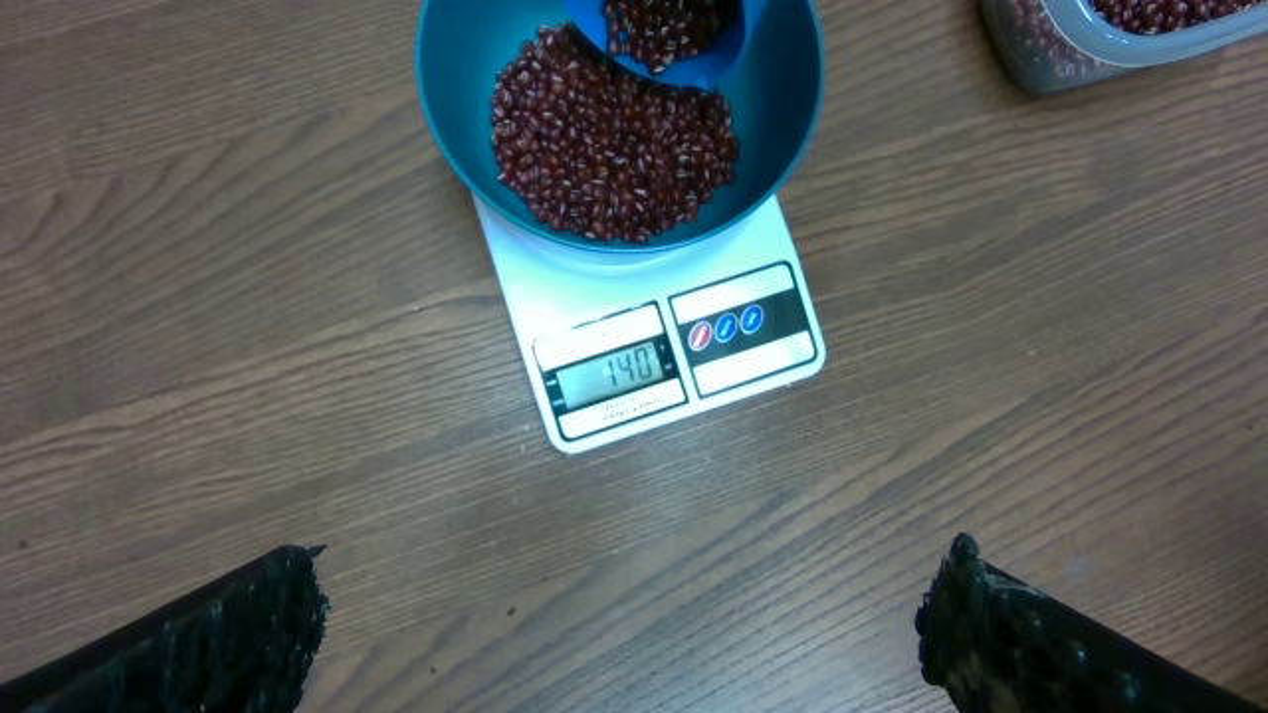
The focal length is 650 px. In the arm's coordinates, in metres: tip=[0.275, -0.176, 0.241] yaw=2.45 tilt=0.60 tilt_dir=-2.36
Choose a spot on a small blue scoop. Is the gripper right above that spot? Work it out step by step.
Small blue scoop: at (698, 70)
Going straight down, the gripper lands at: (599, 488)
Gap right in the picture ≈ 0.044 m
Gap up in the picture ≈ 0.208 m
Picture right, in the arm's axes = (cos(yaw), sin(yaw)) = (cos(2.45), sin(2.45)) = (-0.770, 0.638)
Picture up, in the arm's axes = (-sin(yaw), cos(yaw)) = (-0.638, -0.770)
Move = gap right × picture right + gap up × picture up = 0.044 × (-0.770, 0.638) + 0.208 × (-0.638, -0.770) = (-0.167, -0.132) m
New position = tip + move = (0.275, -0.176) + (-0.167, -0.132) = (0.108, -0.308) m
Distance to move = √((-0.167)² + (-0.132)²) = 0.213 m
Lined up (within 0.02 m)? 0.213 ≥ 0.02, so no
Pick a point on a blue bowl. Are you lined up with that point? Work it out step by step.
Blue bowl: at (472, 30)
Going straight down, the gripper lands at: (599, 488)
Gap right in the picture ≈ -0.063 m
Gap up in the picture ≈ 0.209 m
Picture right, in the arm's axes = (cos(yaw), sin(yaw)) = (cos(2.45), sin(2.45)) = (-0.770, 0.638)
Picture up, in the arm's axes = (-sin(yaw), cos(yaw)) = (-0.638, -0.770)
Move = gap right × picture right + gap up × picture up = -0.063 × (-0.770, 0.638) + 0.209 × (-0.638, -0.770) = (-0.085, -0.201) m
New position = tip + move = (0.275, -0.176) + (-0.085, -0.201) = (0.190, -0.377) m
Distance to move = √((-0.085)² + (-0.201)²) = 0.218 m
Lined up (within 0.02 m)? 0.218 ≥ 0.02, so no
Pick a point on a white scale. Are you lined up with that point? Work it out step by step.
White scale: at (666, 333)
Going straight down, the gripper lands at: (599, 488)
Gap right in the picture ≈ 0.033 m
Gap up in the picture ≈ 0.081 m
Picture right, in the arm's axes = (cos(yaw), sin(yaw)) = (cos(2.45), sin(2.45)) = (-0.770, 0.638)
Picture up, in the arm's axes = (-sin(yaw), cos(yaw)) = (-0.638, -0.770)
Move = gap right × picture right + gap up × picture up = 0.033 × (-0.770, 0.638) + 0.081 × (-0.638, -0.770) = (-0.077, -0.041) m
New position = tip + move = (0.275, -0.176) + (-0.077, -0.041) = (0.198, -0.217) m
Distance to move = √((-0.077)² + (-0.041)²) = 0.087 m
Lined up (within 0.02 m)? 0.087 ≥ 0.02, so no
